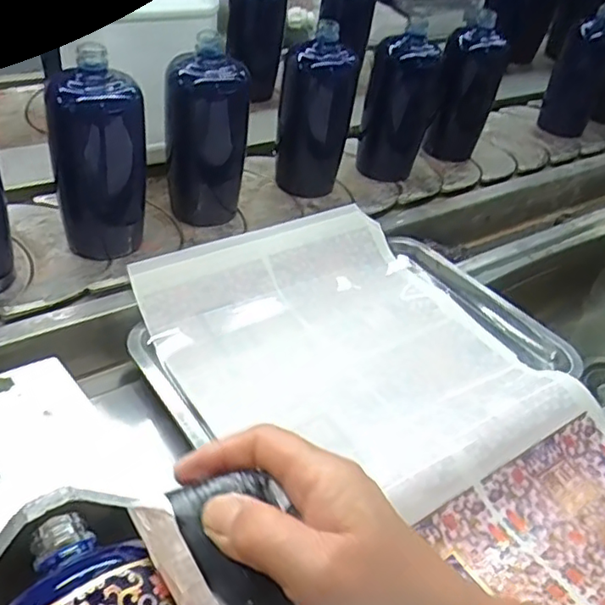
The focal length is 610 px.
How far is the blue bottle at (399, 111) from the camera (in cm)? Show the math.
Opposite edges: (417, 19), (383, 181)
Real size: about 21.1 cm
Size in the image = sqrt((417 - 383)^2 + (181 - 19)^2) = 166 px
Depth = focal length * real size / size in the image = 610 * 21.1 / 166 = 77.5 cm
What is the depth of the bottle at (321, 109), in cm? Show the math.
Opposite edges: (329, 18), (304, 199)
Real size: about 21.2 cm
Size in the image = sqrt((329 - 304)^2 + (199 - 18)^2) = 183 px
Depth = focal length * real size / size in the image = 610 * 21.2 / 183 = 70.7 cm
